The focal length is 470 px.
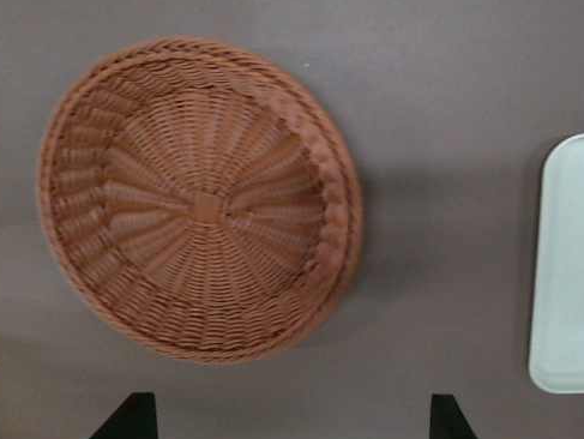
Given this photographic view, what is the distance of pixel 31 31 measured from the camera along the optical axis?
17.95 inches

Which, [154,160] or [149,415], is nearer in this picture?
[149,415]

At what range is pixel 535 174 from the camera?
0.411 metres

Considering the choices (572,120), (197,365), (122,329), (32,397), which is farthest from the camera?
(32,397)

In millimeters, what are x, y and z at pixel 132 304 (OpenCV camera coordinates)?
(-159, 86, 476)

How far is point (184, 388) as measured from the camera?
0.535m

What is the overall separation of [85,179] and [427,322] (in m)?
0.362

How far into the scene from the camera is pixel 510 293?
17.44 inches

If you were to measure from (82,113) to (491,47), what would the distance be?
354mm

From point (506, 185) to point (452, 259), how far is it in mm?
86

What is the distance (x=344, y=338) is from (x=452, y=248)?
0.147 meters

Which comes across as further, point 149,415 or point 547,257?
point 547,257

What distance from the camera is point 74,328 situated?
1.758ft

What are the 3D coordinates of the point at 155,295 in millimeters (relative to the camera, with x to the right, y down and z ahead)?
(-140, 79, 488)

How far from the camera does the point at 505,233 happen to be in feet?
1.407

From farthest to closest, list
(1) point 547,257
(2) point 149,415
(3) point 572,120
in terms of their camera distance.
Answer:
(1) point 547,257 > (3) point 572,120 > (2) point 149,415

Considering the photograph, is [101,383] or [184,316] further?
[101,383]

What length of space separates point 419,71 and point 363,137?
0.074 metres

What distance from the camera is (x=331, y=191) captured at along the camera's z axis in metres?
0.415

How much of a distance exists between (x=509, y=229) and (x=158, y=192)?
1.109 ft

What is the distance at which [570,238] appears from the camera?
41.8 cm

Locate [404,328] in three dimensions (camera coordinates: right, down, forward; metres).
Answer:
(0.118, 0.113, 0.471)

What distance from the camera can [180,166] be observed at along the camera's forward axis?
17.75 inches
